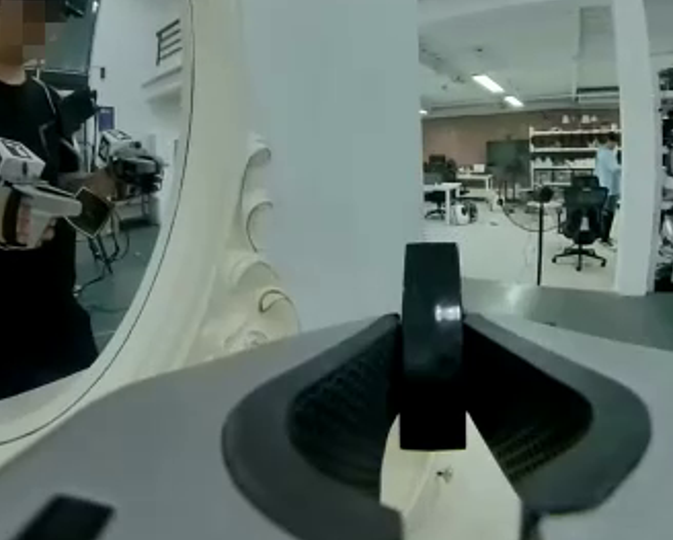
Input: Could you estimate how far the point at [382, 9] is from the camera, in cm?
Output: 48.9 cm.
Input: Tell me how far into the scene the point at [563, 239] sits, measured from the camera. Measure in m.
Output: 3.581 m.
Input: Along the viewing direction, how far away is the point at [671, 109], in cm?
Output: 122.3 cm.
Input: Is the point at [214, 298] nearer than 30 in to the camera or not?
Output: Yes.
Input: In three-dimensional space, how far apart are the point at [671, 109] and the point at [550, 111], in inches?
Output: 108.7 in.
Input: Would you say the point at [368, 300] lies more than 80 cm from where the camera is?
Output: No.
